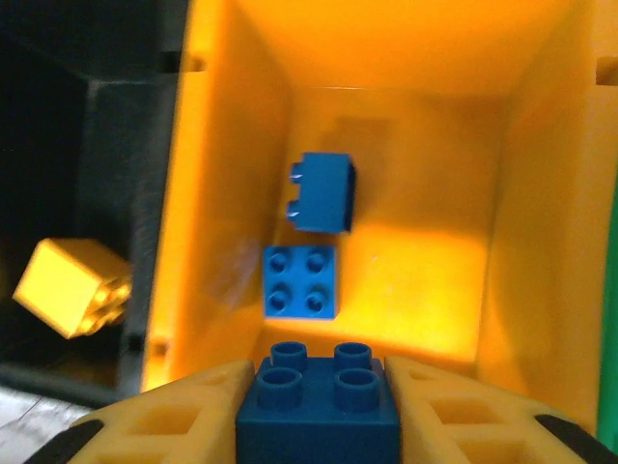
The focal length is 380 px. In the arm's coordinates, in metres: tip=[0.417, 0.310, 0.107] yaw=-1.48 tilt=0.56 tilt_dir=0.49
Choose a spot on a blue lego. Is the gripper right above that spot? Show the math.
Blue lego: at (319, 417)
Where the gripper would land: (316, 375)
Error right in the picture ≈ 0.006 m
Error up in the picture ≈ -0.001 m
Picture right, in the arm's axes = (cos(yaw), sin(yaw)) = (cos(-1.48), sin(-1.48)) = (0.091, -0.996)
Picture up, in the arm's axes = (-sin(yaw), cos(yaw)) = (0.996, 0.091)
Move = error right × picture right + error up × picture up = 0.006 × (0.091, -0.996) + (-0.001) × (0.996, 0.091) = (0.000, -0.006) m
New position = tip + move = (0.417, 0.310) + (0.000, -0.006) = (0.417, 0.304) m
Distance to move = √(0.000² + (-0.006)²) = 0.006 m
Lined up (within 0.02 m)? 0.006 < 0.02, so yes
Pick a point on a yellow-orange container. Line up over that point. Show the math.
Yellow-orange container: at (405, 106)
Where the gripper would land: (316, 375)
Error right in the picture ≈ 0.024 m
Error up in the picture ≈ 0.098 m
Picture right, in the arm's axes = (cos(yaw), sin(yaw)) = (cos(-1.48), sin(-1.48)) = (0.091, -0.996)
Picture up, in the arm's axes = (-sin(yaw), cos(yaw)) = (0.996, 0.091)
Move = error right × picture right + error up × picture up = 0.024 × (0.091, -0.996) + 0.098 × (0.996, 0.091) = (0.100, -0.015) m
New position = tip + move = (0.417, 0.310) + (0.100, -0.015) = (0.517, 0.295) m
Distance to move = √(0.100² + (-0.015)²) = 0.101 m
Lined up before moving (within 0.02 m)? 0.101 ≥ 0.02, so no
